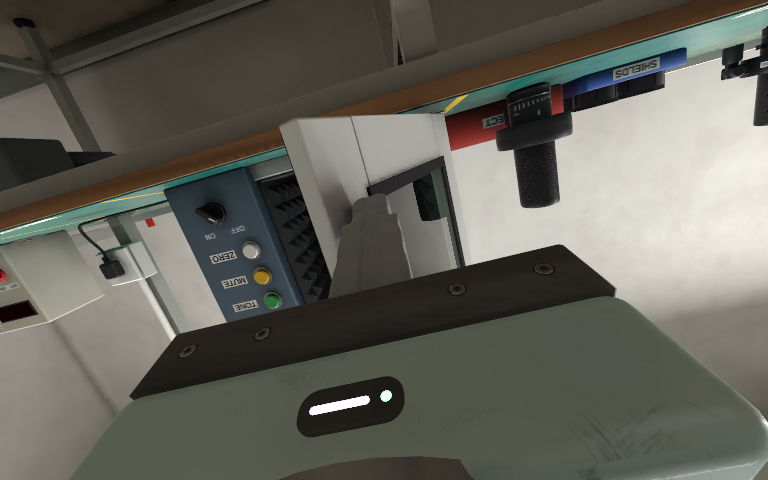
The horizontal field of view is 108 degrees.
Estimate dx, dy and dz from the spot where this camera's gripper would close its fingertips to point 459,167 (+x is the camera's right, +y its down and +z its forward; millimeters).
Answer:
(346, -309, 1089)

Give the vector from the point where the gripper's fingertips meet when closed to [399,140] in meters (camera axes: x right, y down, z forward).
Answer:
(0.020, -0.068, 0.060)

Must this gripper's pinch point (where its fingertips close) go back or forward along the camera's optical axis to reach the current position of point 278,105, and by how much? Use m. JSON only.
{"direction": "forward", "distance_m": 0.157}

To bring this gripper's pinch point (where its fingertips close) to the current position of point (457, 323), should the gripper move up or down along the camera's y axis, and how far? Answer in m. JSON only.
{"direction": "down", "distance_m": 0.035}

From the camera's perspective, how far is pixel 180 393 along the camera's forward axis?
0.201 ft

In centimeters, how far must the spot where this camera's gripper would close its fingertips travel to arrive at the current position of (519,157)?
32.2

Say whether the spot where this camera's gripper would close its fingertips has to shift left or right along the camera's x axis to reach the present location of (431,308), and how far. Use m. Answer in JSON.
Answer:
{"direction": "right", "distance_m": 0.017}

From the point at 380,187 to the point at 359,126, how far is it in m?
0.044

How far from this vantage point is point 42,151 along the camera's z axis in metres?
0.847

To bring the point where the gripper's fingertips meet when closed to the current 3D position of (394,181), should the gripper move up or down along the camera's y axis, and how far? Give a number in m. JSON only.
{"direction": "up", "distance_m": 0.029}

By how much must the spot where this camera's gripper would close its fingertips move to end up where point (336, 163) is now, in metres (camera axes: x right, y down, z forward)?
(-0.023, -0.029, -0.012)

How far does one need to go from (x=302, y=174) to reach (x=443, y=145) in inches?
8.96

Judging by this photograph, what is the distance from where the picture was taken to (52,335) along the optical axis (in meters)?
1.615

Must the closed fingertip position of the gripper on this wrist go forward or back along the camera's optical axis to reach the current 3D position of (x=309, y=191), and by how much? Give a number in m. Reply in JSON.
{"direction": "back", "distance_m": 0.022}

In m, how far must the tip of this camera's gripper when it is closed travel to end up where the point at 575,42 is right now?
0.273

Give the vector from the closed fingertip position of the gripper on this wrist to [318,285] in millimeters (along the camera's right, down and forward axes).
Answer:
(-112, 100, 326)

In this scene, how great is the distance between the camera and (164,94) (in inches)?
48.88

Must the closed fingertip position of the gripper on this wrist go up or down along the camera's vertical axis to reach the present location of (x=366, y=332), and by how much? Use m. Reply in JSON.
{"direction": "down", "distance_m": 0.039}

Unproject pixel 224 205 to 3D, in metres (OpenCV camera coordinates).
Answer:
(-0.223, -0.048, 0.396)

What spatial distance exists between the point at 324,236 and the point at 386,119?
118 mm
